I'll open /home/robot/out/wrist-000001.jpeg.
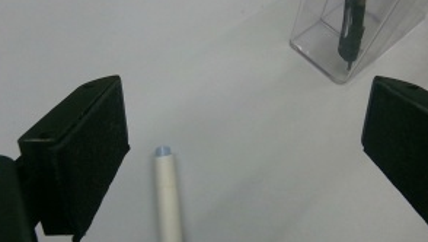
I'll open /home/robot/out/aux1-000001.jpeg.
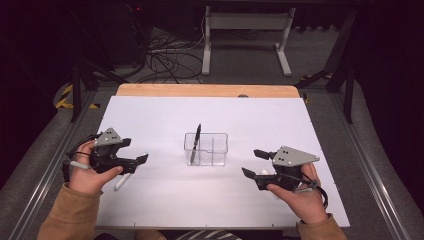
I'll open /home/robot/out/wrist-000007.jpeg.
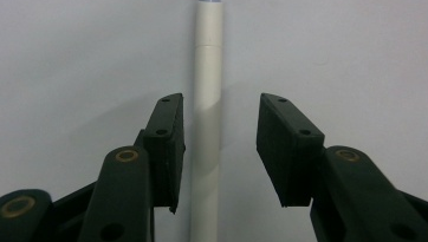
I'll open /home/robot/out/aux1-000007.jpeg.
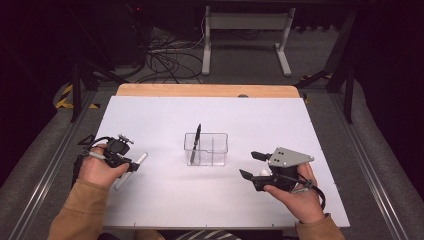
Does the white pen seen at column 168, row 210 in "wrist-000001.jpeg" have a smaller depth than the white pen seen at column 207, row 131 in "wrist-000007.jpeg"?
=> No.
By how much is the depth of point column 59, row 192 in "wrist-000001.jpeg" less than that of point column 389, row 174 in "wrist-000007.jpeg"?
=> 65 millimeters.
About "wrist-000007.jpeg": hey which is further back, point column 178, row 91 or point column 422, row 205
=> Point column 178, row 91.
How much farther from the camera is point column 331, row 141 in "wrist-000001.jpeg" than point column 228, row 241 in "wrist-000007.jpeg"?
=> 94 millimeters.
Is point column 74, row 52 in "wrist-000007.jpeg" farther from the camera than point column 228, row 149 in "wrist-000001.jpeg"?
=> No.
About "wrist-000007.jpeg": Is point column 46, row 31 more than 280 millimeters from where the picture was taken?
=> No.
